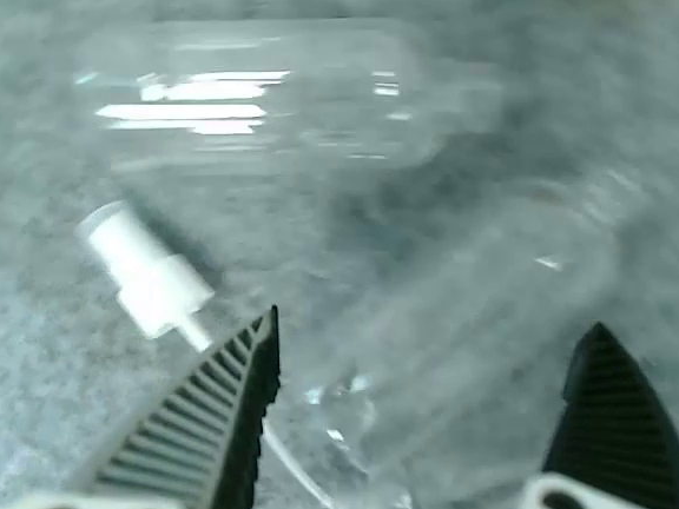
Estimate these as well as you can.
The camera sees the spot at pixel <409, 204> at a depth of 17.1 centimeters.
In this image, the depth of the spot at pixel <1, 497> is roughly 18.5 centimeters.
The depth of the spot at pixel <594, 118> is 16.2 centimeters.
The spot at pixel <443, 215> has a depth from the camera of 16.9 centimeters.
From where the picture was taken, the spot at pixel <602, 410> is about 9.5 centimeters away.
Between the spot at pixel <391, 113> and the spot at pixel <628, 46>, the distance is 7.2 centimeters.
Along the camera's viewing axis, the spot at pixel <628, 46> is 16.0 centimeters out.
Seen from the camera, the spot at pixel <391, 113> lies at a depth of 16.9 centimeters.
